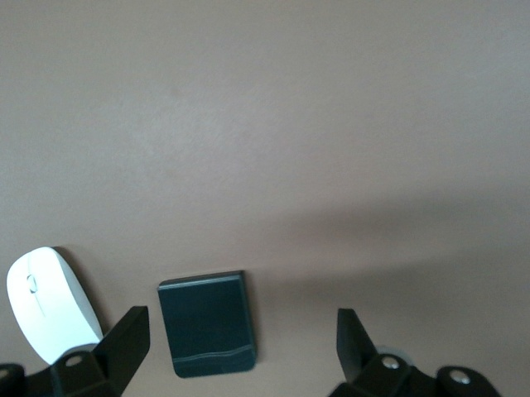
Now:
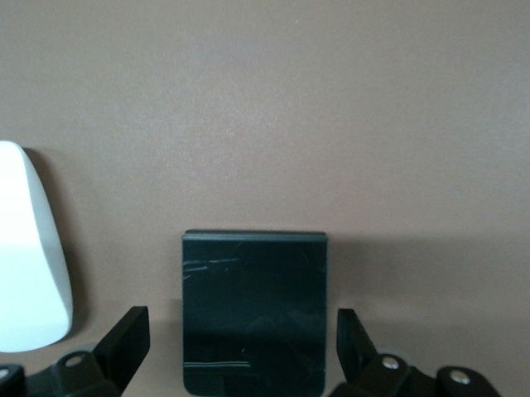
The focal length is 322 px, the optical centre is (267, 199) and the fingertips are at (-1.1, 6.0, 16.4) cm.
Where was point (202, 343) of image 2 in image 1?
[181, 347]
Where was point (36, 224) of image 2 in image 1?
[72, 295]
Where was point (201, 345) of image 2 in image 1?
[181, 348]
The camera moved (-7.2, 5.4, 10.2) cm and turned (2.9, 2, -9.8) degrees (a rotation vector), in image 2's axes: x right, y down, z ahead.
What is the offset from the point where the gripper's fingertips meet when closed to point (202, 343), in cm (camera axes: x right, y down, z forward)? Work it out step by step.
Same point in image 1: (181, 347)
Lens distortion: small
Without the rotation = (181, 347) rotated by (-2.9, -2, 9.8) degrees = (140, 350)
Disparity in x = 140 - 202 = -62 px
Pixels from centre = 140 - 267 = -127 px
Depth = (focal length * move right - pixels from centre * move ahead) / disparity = (322 * (-7.2) - (-127) * 10.2) / (-62) = (-2318.4 - (-1295.4)) / (-62) = -1023 / (-62) = 16.5 cm
Right of the camera = (x - centre x) * depth / focal length = (202 - 267) * 16.5 / 322 = -3.3 cm
Down from the camera = (y - centre y) * depth / focal length = (343 - 199) * 16.5 / 322 = 7.4 cm
Offset = (right, down, depth) - fingertips = (-3.3, 7.4, 16.5) - (-1.1, 6.0, 16.4) = (-2.2, 1.4, 0.1) cm
If I closed now, would that point be between the fingertips? maybe
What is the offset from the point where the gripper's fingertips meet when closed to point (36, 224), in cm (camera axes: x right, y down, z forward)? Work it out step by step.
Same point in image 1: (72, 295)
Lens distortion: small
Without the rotation = (72, 295) rotated by (-2.9, -2, 9.8) degrees = (38, 278)
Disparity in y = 278 - 224 = 54 px
Pixels from centre = 278 - 199 = 79 px
Depth = (focal length * move down - pixels from centre * move ahead) / disparity = (322 * 5.4 - 79 * 10.2) / 54 = (1738.8 - 805.8) / 54 = 933 / 54 = 17.3 cm
Right of the camera ~ -12.6 cm
Down from the camera ~ 1.4 cm
Offset = (right, down, depth) - fingertips = (-12.6, 1.4, 17.3) - (-1.1, 6.0, 16.4) = (-11.5, -4.6, 0.9) cm
If I closed now, would that point be between the fingertips? no
